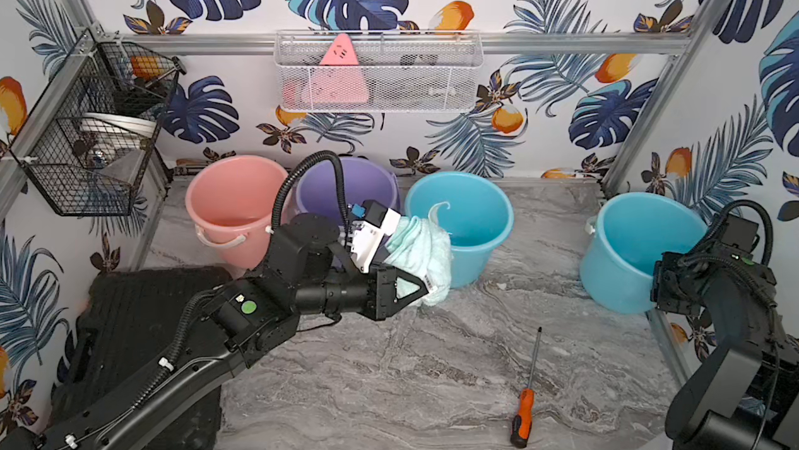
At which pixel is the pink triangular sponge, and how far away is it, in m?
(337, 78), 0.924 m
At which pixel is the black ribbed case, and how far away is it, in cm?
(125, 320), 89.6 cm
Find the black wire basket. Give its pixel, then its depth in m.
(87, 148), 0.848 m
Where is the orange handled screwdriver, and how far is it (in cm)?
(520, 433), 81.8 cm
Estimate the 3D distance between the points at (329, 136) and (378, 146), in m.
0.127
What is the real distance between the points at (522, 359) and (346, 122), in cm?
65.7
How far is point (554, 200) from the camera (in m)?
1.206
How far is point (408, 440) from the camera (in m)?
0.836
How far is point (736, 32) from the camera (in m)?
0.856
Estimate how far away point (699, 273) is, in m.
0.648
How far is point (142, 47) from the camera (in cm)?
93.9
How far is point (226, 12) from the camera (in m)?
0.917
